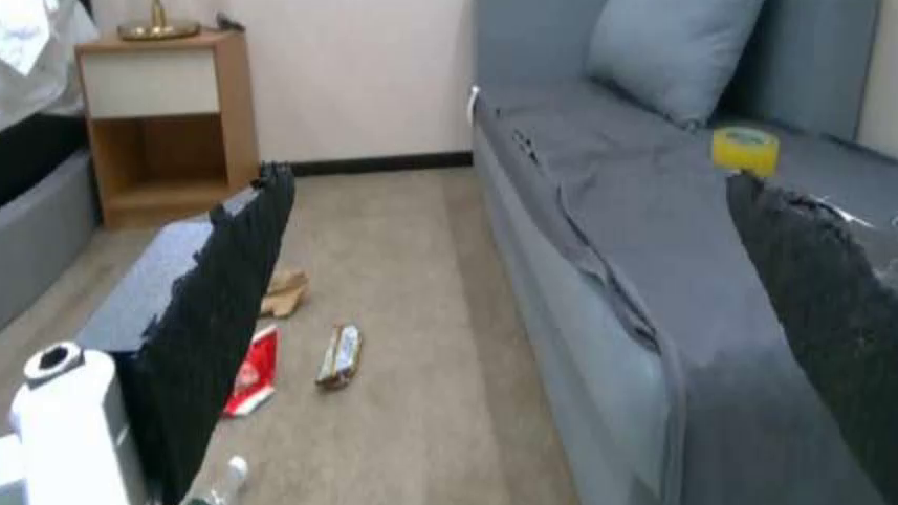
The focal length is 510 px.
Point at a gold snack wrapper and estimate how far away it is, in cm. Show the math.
Location: (337, 370)
Opposite edges: (331, 388), (354, 325)
Apparent span = sqrt((354 - 331)^2 + (388 - 325)^2) = 67 px
Physical span: about 14.3 cm
Depth = focal length * physical span / apparent span = 510 * 14.3 / 67 = 108.9 cm
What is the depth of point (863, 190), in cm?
88.1
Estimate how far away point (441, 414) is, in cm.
95.3
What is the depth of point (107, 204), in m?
1.56
